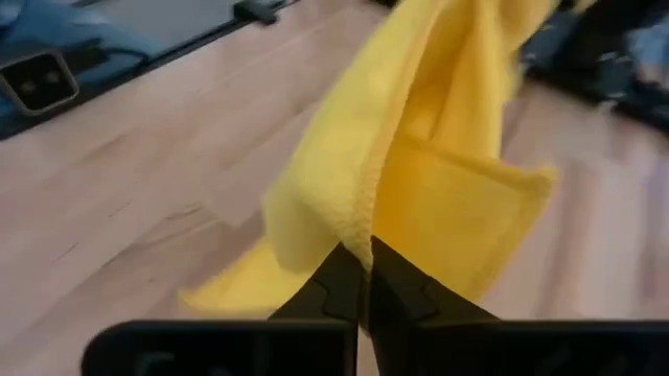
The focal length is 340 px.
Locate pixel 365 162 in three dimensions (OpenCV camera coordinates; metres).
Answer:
(0.010, -0.008, 0.102)

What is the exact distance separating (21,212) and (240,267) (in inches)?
6.16

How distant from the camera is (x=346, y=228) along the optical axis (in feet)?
0.31

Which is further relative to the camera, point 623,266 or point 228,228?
point 623,266

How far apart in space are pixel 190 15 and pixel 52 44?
0.18 m

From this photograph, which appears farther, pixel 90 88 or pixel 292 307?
pixel 90 88

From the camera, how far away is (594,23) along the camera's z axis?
38.6 centimetres

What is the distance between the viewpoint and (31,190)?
0.24 m

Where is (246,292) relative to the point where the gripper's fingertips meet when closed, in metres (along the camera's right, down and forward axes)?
(-0.065, 0.048, 0.109)

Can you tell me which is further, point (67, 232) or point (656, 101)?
point (656, 101)

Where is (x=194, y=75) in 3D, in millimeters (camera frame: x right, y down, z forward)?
(-138, -116, 343)

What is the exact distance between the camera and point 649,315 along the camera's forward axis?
252 mm

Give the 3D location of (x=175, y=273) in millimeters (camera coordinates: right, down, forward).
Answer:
(-102, 54, 221)

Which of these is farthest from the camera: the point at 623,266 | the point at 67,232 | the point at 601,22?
the point at 601,22

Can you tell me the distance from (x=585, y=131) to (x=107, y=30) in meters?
0.52

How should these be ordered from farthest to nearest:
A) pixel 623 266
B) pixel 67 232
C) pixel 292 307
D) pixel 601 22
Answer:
1. pixel 601 22
2. pixel 623 266
3. pixel 67 232
4. pixel 292 307

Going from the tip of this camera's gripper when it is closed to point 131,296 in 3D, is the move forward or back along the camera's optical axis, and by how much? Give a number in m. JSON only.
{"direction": "forward", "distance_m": 0.100}

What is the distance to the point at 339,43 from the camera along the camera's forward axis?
419 millimetres

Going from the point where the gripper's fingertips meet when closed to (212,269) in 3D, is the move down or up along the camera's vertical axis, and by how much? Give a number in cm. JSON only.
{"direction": "down", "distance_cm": 3.5}

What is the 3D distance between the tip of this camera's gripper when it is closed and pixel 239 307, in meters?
0.14

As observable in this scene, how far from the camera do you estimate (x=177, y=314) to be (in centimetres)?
20.6

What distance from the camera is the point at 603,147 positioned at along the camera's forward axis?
1.203ft

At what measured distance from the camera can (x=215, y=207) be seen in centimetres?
25.5

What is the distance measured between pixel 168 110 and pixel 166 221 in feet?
0.40

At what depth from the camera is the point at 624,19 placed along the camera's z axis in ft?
1.22

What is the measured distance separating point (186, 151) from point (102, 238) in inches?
3.59

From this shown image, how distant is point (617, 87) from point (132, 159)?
525mm
